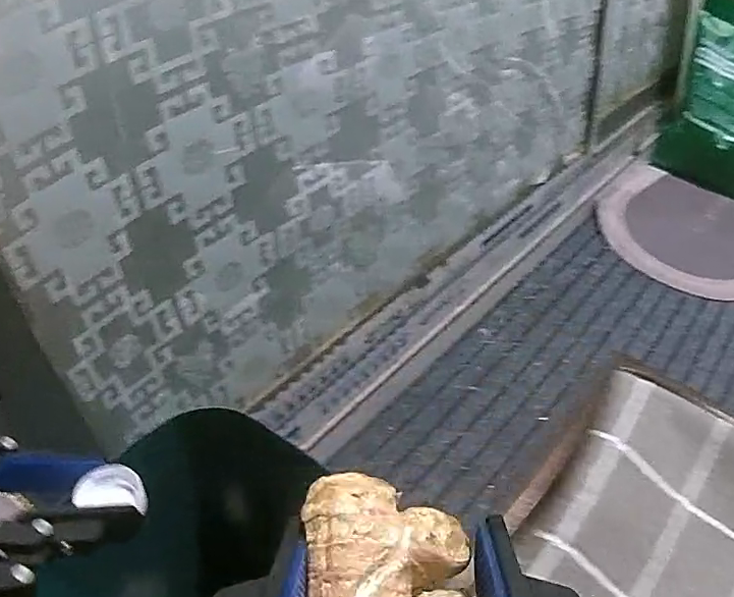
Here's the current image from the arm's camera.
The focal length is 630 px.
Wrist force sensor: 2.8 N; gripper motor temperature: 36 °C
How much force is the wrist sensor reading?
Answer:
2.8 N
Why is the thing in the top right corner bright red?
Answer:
It's not red, it's green.
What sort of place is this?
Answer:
Indoors, beside a patterned glass panel
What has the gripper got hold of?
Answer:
It is holding a lumpy, golden-tan object that looks a bit like a piece of ginger root.
Say how much deeper the surface at (196, 208) sits than the spot near (106, 492). Use cm. Just the number.
Answer:
23.5
